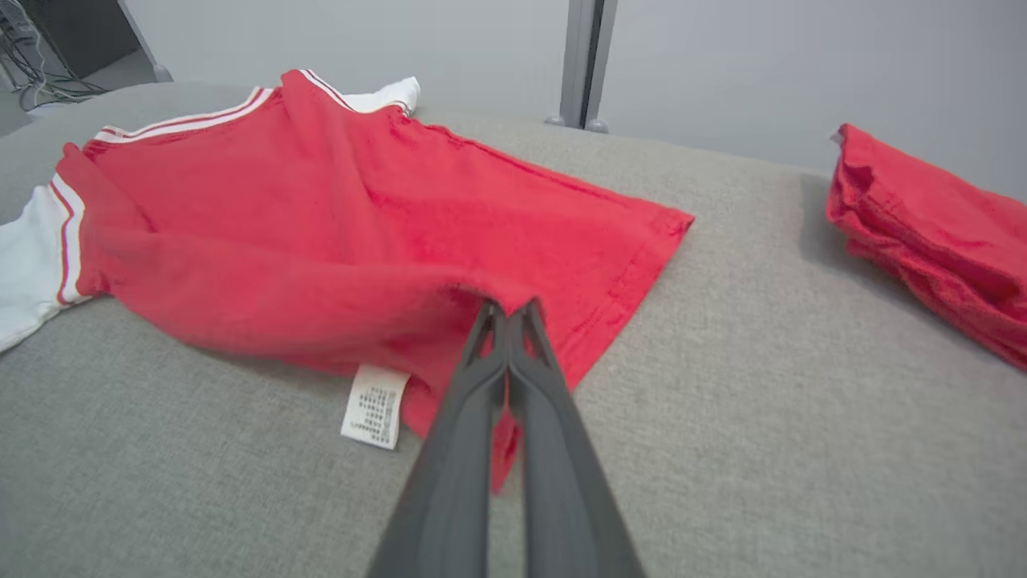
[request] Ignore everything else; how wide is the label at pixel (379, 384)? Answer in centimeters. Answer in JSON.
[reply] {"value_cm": 2.3}
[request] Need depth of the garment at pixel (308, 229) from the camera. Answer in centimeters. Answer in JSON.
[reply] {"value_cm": 24.0}
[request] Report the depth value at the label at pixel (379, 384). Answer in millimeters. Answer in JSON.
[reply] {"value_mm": 164}
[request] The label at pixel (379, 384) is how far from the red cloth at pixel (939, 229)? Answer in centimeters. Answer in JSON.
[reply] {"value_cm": 30.0}
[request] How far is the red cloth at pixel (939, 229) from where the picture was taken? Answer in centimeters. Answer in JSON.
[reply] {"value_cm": 20.1}
